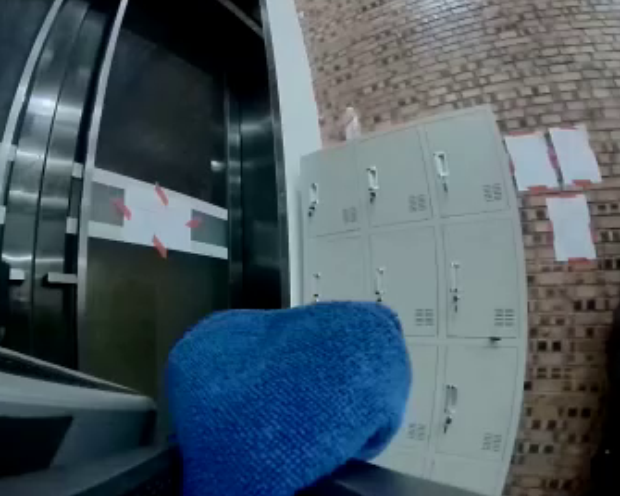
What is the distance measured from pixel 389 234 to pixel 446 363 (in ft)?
1.79

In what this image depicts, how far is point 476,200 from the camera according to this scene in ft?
3.44

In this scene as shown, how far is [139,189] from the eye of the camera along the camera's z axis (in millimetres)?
928

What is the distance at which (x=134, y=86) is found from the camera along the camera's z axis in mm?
968

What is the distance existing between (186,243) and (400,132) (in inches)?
40.87

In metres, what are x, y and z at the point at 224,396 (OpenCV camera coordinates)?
(-0.021, 0.039, 0.064)

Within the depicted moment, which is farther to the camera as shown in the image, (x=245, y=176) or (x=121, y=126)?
(x=245, y=176)

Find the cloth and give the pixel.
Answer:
[265, 448]

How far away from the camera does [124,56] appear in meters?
0.94

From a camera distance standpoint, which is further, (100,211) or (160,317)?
(160,317)

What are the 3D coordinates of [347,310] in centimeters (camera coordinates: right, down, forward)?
(1.2, 1.8, 8.5)

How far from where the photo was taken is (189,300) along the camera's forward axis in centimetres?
104.5

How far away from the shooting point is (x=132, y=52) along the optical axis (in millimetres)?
978

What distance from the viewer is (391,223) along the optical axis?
1202 millimetres

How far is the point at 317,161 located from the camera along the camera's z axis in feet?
4.77

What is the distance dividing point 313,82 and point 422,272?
1730mm

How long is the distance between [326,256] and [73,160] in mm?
1092

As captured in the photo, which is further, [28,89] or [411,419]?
[411,419]
